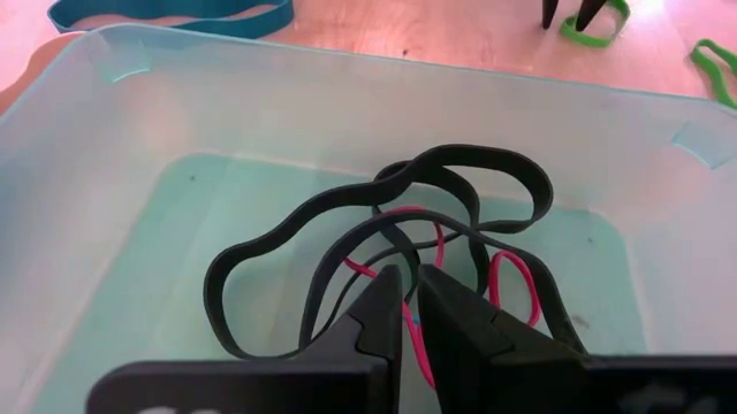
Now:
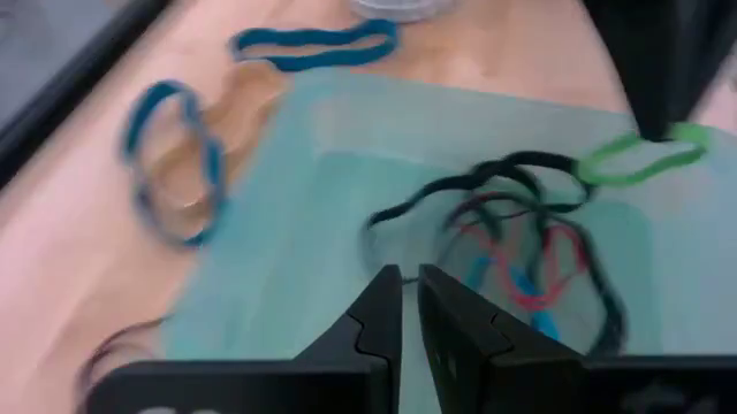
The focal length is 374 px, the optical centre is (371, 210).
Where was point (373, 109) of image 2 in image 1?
[223, 88]
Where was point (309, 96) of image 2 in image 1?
[116, 66]
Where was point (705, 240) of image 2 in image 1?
[688, 265]
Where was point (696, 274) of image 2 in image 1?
[683, 314]
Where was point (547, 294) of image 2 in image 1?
hidden
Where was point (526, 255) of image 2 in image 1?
hidden
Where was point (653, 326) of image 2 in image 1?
hidden
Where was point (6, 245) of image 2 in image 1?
out of view
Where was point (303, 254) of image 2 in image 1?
[110, 319]
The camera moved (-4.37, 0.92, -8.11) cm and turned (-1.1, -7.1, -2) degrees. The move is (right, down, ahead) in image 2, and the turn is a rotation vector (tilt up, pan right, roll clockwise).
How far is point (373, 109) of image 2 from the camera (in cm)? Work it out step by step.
Same point in image 1: (223, 88)
Lens distortion: small
Without the rotation = (223, 88) rotated by (1.1, 7.1, 2) degrees = (278, 81)
Parallax in x = 278 − 373 = -95 px
Pixels from centre = 278 − 371 = -93 px
Depth = (focal length × move right − pixels from centre × move ahead) ÷ parallax = (374 × (-4.37) − (-93) × (-8.11)) ÷ (-95) = (-1634.38 − 754.23) ÷ (-95) = -2388.61 ÷ (-95) = 25.1 cm
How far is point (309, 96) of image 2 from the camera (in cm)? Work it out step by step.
Same point in image 1: (116, 66)
Lens distortion: small
Without the rotation = (116, 66) rotated by (1.1, 7.1, 2) degrees = (182, 61)
Parallax in x = 182 − 309 = -127 px
Pixels from centre = 182 − 371 = -189 px
Depth = (focal length × move right − pixels from centre × move ahead) ÷ parallax = (374 × (-4.37) − (-189) × (-8.11)) ÷ (-127) = (-1634.38 − 1532.79) ÷ (-127) = -3167.17 ÷ (-127) = 24.9 cm
